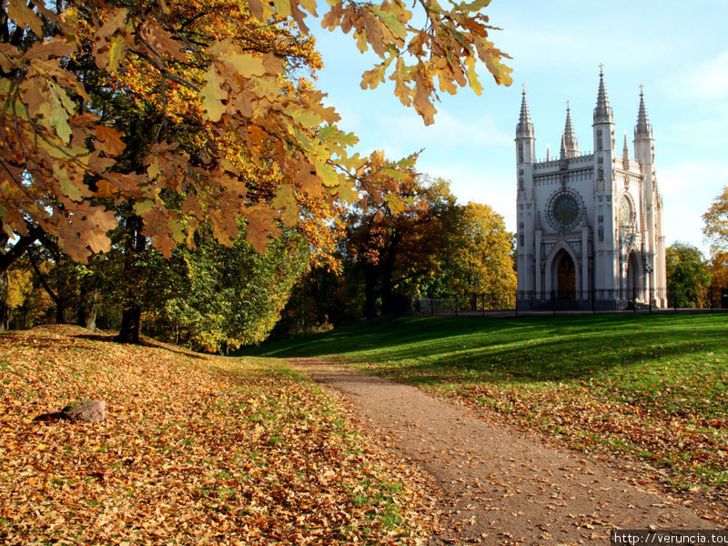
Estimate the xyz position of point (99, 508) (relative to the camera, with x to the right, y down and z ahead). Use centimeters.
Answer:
(-280, 249, 598)

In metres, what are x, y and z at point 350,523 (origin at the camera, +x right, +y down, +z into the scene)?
(-0.14, 2.64, 5.88)

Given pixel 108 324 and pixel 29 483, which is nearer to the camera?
pixel 29 483

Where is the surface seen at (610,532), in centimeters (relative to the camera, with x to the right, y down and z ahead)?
(249, 263, 561)

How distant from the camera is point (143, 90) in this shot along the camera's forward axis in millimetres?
12789

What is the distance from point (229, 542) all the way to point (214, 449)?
10.3ft

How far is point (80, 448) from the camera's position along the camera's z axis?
7.99 meters

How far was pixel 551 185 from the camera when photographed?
48406 millimetres

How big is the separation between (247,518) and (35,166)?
4297 mm

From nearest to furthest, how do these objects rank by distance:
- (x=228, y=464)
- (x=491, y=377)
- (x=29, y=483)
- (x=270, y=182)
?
1. (x=29, y=483)
2. (x=228, y=464)
3. (x=270, y=182)
4. (x=491, y=377)

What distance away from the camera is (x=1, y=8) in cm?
1315

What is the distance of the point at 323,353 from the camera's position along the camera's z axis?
31034mm

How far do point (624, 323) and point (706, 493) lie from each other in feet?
69.8

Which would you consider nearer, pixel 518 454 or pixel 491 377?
pixel 518 454

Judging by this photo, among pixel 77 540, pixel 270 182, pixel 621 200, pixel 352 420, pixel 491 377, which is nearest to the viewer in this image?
pixel 77 540

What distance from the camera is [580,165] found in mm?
47116

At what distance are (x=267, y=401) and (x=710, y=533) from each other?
870 centimetres

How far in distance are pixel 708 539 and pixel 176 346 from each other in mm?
23142

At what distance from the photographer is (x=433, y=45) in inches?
116

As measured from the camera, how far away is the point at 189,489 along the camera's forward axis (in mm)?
6773

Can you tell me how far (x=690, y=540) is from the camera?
17.8ft

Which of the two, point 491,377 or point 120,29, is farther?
point 491,377

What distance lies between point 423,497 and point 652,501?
2660mm
